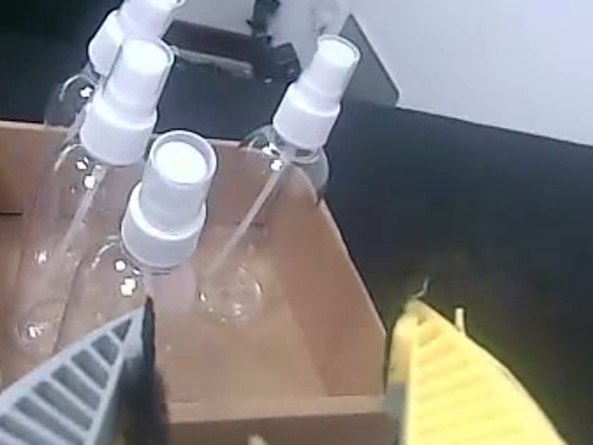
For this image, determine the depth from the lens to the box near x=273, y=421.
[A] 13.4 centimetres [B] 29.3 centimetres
B
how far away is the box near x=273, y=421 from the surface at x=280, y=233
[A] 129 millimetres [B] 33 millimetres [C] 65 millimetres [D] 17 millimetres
A
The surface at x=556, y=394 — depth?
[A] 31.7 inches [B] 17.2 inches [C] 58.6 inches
B
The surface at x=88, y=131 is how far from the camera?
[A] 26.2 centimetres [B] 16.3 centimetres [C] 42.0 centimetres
A
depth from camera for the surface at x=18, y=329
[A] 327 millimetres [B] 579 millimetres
A
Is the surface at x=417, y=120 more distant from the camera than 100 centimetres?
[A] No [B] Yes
A
